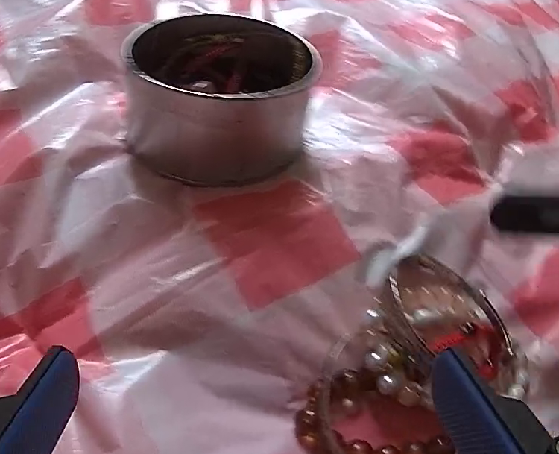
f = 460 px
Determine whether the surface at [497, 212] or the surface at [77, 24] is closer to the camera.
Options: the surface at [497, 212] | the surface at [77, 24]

the surface at [497, 212]

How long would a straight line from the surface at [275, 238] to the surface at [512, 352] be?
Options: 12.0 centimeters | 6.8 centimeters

12.0 centimeters

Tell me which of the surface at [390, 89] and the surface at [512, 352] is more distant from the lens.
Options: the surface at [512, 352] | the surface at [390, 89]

the surface at [390, 89]

